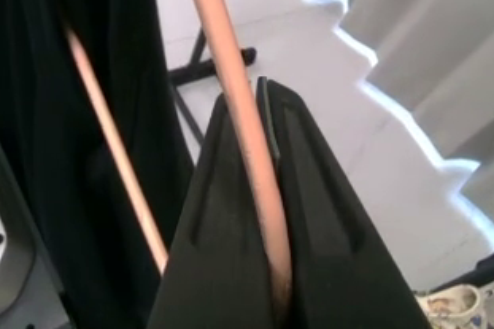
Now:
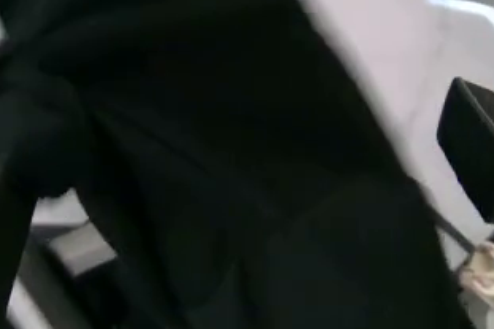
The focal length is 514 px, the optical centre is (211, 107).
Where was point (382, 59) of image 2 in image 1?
hidden
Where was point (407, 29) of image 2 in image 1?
[341, 102]
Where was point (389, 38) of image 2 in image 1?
[324, 106]
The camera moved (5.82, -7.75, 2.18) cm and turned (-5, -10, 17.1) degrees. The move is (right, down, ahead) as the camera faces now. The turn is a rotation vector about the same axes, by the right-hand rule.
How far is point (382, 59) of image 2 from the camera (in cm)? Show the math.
Match in image 1: hidden, so can't triangulate
Depth: about 131.9 cm
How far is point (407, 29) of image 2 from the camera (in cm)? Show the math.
Match in image 1: (341, 102)
Lens distortion: small
Corrected for the turn = (341, 102) rotated by (5, 10, -17.1) degrees = (427, 1)
Parallax in y = 1 - 29 = -28 px
Pixels from centre = 1 - 107 = -106 px
Depth = (focal length * move down - pixels from centre * move ahead) / parallax = (514 * (-7.75) - (-106) * 2.18) / (-28) = (-3983.5 - (-231.08)) / (-28) = -3752.42 / (-28) = 134.0 cm
